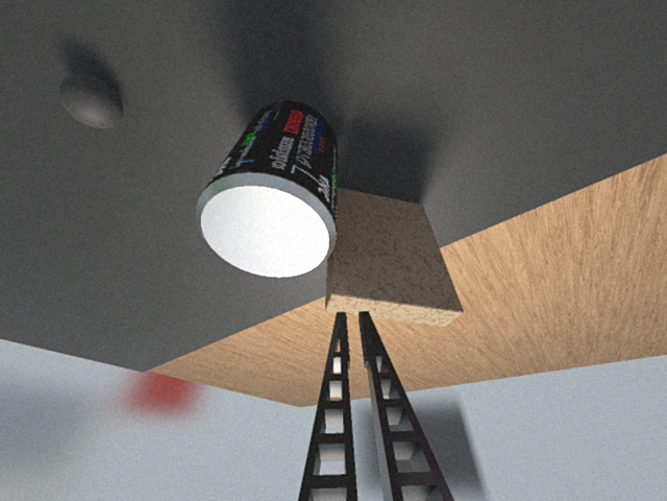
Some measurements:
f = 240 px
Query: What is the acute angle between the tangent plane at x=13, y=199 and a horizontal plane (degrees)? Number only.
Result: 0
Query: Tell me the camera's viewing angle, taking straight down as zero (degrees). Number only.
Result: 47
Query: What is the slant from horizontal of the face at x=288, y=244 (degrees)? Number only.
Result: 0
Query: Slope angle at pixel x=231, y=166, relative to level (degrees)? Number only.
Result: 89
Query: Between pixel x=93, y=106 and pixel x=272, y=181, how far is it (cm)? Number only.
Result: 15.4
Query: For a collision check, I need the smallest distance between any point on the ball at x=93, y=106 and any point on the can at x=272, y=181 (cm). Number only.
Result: 8.5
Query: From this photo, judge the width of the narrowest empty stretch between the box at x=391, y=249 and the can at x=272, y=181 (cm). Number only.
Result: 1.3
